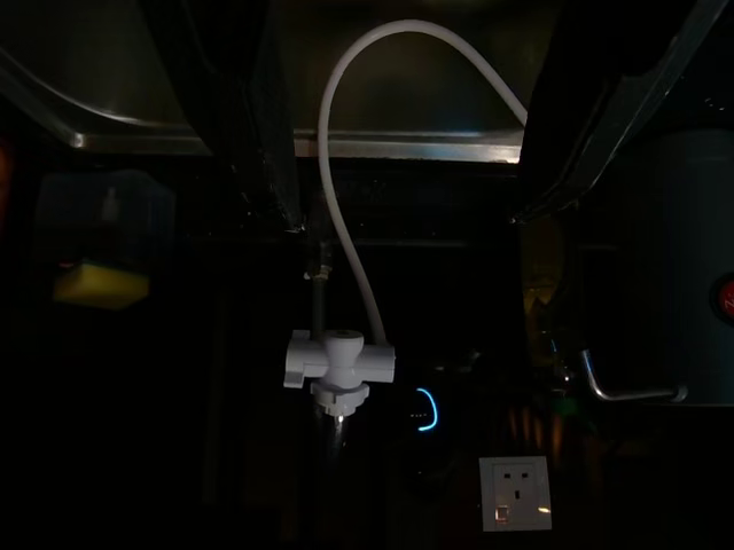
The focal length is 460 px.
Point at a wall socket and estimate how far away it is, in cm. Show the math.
Position in the image: (516, 489)
Edges: (481, 494), (548, 492)
Span in the image = √((548 - 481)² + (494 - 492)²) = 67 px
Physical span ≈ 8.0 cm
Depth = focal length · physical span / span in the image = 460 · 8.0 / 67 = 54.9 cm
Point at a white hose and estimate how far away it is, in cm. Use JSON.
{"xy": [408, 25], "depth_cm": 46.2}
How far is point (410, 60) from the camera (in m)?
0.49
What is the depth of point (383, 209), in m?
0.58
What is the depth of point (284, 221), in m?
0.10
